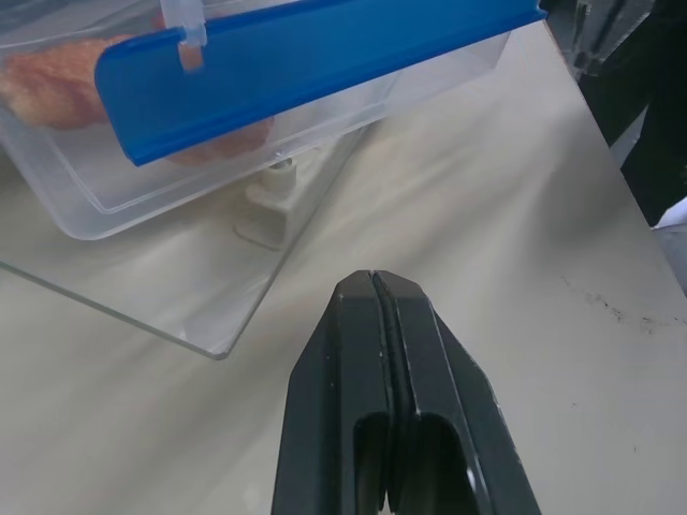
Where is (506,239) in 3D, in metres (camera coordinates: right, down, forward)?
(0.068, -0.008, 0.178)

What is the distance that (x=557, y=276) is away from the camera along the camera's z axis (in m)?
0.169

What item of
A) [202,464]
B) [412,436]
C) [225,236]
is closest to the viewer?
[412,436]

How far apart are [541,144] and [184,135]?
19.8 centimetres

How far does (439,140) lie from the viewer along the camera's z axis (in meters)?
0.208

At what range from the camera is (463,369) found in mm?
64

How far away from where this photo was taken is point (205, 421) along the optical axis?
0.114 meters

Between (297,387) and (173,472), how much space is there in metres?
0.065

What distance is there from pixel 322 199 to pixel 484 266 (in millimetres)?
70

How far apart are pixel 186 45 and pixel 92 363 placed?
0.301 ft

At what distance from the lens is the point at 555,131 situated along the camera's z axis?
0.232 m

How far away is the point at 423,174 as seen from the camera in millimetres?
192

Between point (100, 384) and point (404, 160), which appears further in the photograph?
point (404, 160)

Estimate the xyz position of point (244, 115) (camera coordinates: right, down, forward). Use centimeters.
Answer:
(-2.2, -3.2, 9.3)

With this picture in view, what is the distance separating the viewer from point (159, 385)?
11.8 centimetres

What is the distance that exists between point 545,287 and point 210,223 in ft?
0.429

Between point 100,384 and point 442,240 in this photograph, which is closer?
point 100,384

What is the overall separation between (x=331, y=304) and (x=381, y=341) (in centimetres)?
1.5

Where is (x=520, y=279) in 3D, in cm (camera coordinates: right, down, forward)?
(6.9, 0.8, 16.6)

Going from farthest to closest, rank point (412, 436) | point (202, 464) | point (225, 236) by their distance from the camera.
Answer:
point (225, 236), point (202, 464), point (412, 436)

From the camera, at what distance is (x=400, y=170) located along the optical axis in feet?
0.625

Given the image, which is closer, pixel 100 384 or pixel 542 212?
pixel 100 384

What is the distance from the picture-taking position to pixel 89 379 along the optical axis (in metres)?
0.117
